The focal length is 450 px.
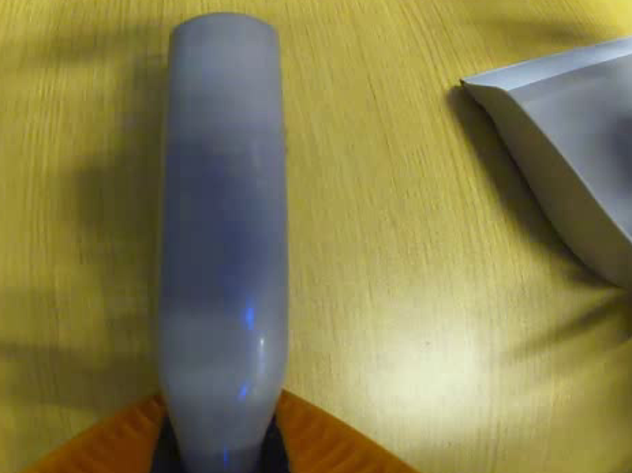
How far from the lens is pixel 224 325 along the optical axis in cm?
10.6

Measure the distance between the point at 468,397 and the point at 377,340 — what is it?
0.06 meters

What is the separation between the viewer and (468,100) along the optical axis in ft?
0.64

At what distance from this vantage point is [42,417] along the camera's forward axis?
15.0cm

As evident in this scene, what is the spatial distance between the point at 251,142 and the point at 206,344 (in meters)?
0.06

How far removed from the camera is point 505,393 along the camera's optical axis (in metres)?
0.19

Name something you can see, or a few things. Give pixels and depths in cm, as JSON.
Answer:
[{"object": "small grey broom", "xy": [225, 216], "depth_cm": 11.0}]

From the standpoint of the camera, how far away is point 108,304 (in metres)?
0.16

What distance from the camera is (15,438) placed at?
0.479 feet

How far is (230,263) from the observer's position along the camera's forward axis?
10.9 cm

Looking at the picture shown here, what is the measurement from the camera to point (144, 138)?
164 mm

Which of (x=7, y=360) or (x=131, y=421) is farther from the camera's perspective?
(x=7, y=360)

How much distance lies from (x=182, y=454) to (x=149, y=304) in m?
0.08

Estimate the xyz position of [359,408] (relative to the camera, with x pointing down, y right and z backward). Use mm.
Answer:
(83, 22, -174)

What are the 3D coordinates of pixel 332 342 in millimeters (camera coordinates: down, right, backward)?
(49, 8, -174)

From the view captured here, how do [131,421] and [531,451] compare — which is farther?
[531,451]

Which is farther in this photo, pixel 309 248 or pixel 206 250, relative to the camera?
pixel 309 248

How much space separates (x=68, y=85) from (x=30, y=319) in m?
0.12
